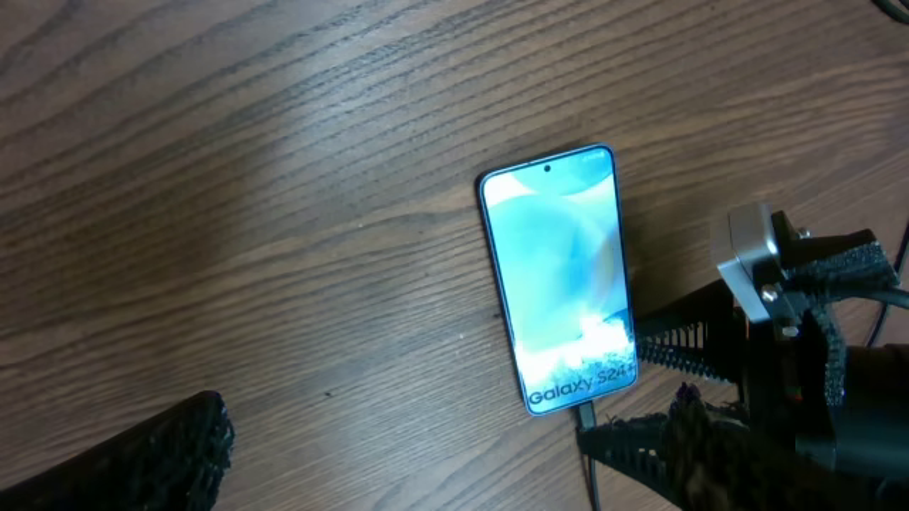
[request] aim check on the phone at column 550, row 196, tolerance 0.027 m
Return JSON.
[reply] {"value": false}
